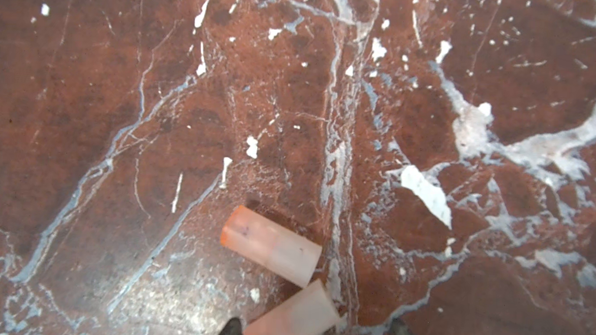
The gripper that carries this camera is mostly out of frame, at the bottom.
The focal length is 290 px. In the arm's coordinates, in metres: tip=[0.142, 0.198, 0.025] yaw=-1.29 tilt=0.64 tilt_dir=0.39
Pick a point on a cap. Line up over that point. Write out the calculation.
Cap: at (288, 326)
Spot straight below the gripper: (310, 319)
Gap right in the picture ≈ -0.009 m
Gap up in the picture ≈ -0.003 m
Picture right, in the arm's axes = (cos(yaw), sin(yaw)) = (cos(-1.29), sin(-1.29)) = (0.277, -0.961)
Picture up, in the arm's axes = (-sin(yaw), cos(yaw)) = (0.961, 0.277)
Move = gap right · picture right + gap up · picture up = -0.009 · (0.277, -0.961) + (-0.003) · (0.961, 0.277) = (-0.005, 0.008) m
Goal = tip + move = (0.142, 0.198) + (-0.005, 0.008) = (0.137, 0.206) m
Distance to move = √((-0.005)² + 0.008²) = 0.009 m
Lined up before the move (within 0.02 m)? 0.009 < 0.02, so yes
